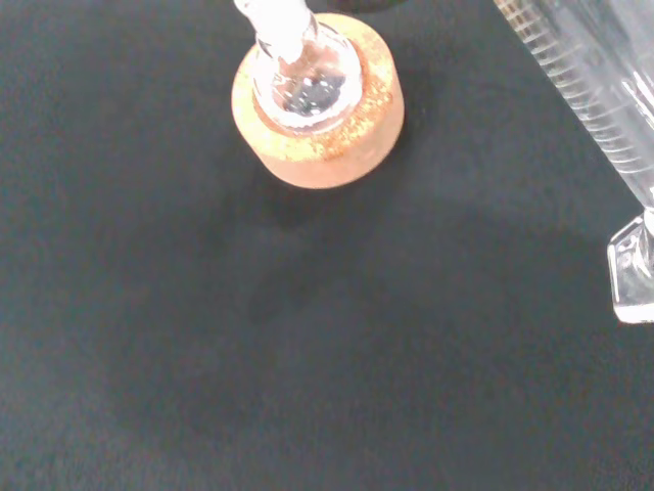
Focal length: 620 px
the surface at (147, 463) depth (from camera) ... 28.1 centimeters.
depth to the surface at (480, 174) ... 28.9 centimeters.
farther object (the surface at (571, 189) | the surface at (136, 68)) ... The surface at (136, 68).
